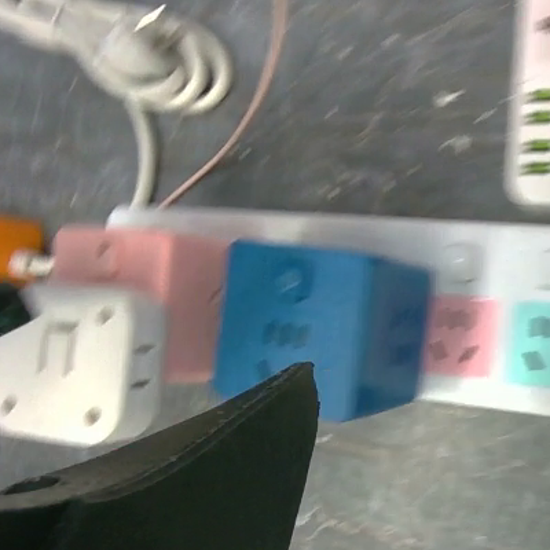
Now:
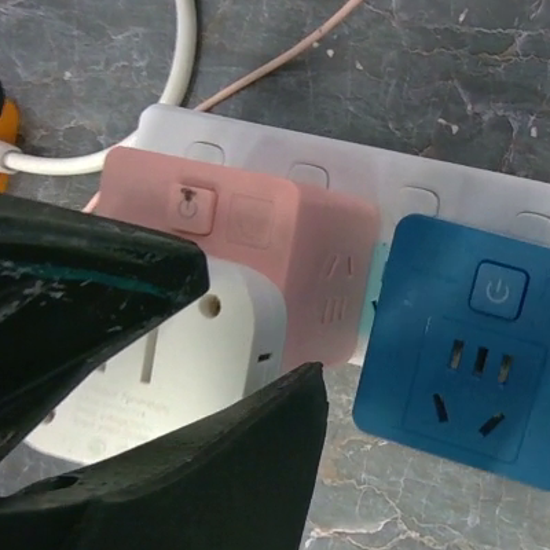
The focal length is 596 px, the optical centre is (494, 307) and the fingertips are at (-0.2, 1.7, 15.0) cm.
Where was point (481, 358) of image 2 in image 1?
[285, 332]
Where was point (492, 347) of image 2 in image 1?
[291, 322]
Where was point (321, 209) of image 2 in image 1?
[194, 248]
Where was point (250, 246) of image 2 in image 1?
[141, 278]
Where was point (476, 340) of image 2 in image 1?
[280, 319]
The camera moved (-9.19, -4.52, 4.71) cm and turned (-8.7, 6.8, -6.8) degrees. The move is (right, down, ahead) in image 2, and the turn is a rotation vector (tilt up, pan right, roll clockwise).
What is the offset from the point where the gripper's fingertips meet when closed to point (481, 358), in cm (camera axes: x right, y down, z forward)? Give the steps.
In image 1: (285, 332)
Lens distortion: small
Corrected for the turn = (285, 332) rotated by (8.7, -6.8, 6.8) degrees = (203, 209)
Parallax in x = 203 - 481 = -278 px
Pixels from centre = 203 - 494 = -291 px
Depth = (focal length · move right - pixels from centre · move ahead) / parallax = (596 · (-9.19) - (-291) · 4.71) / (-278) = (-5477.24 - (-1370.61)) / (-278) = -4106.63 / (-278) = 14.8 cm
Right of the camera = (x - centre x) · depth / focal length = (481 - 494) · 14.8 / 596 = -0.3 cm
Down from the camera = (y - centre y) · depth / focal length = (358 - 307) · 14.8 / 596 = 1.3 cm
From the fingertips = (right, down, depth) - fingertips = (-0.3, 1.3, 14.8) - (-0.2, 1.7, 15.0) = (-0.1, -0.4, -0.2) cm
Would closing now pinch that exact spot? yes
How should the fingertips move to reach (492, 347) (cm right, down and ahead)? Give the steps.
In image 1: (291, 322)
Lens distortion: small
Corrected for the turn = (291, 322) rotated by (8.7, -6.8, 6.8) degrees = (211, 200)
Parallax in x = 211 - 492 = -281 px
Pixels from centre = 211 - 494 = -283 px
Depth = (focal length · move right - pixels from centre · move ahead) / parallax = (596 · (-9.19) - (-283) · 4.71) / (-281) = (-5477.24 - (-1332.93)) / (-281) = -4144.31 / (-281) = 14.7 cm
Right of the camera = (x - centre x) · depth / focal length = (492 - 494) · 14.7 / 596 = 0.0 cm
Down from the camera = (y - centre y) · depth / focal length = (347 - 307) · 14.7 / 596 = 1.0 cm
From the fingertips = (right, down, depth) - fingertips = (0.0, 1.0, 14.7) - (-0.2, 1.7, 15.0) = (0.2, -0.7, -0.3) cm
Would closing now pinch that exact spot? yes
